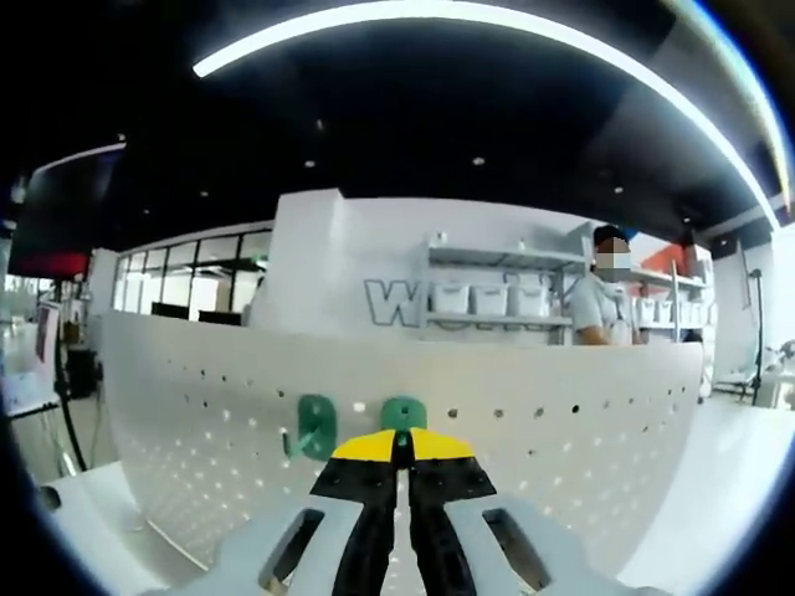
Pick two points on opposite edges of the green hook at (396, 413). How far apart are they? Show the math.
Physical span ≈ 2.4 cm
Edges: (381, 413), (426, 413)
Span in pixels = 426 - 381 = 45 px
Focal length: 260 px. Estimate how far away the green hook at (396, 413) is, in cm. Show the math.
Distance from the camera = focal length * physical span / span in pixels = 260 * 2.4 / 45 = 13.9 cm
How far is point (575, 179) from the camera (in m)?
2.02
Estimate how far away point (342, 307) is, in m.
2.73
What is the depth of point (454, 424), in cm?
13.4
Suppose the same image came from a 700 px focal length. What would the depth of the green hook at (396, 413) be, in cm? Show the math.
Distance from the camera = focal length * physical span / span in pixels = 700 * 2.4 / 45 = 37.3 cm
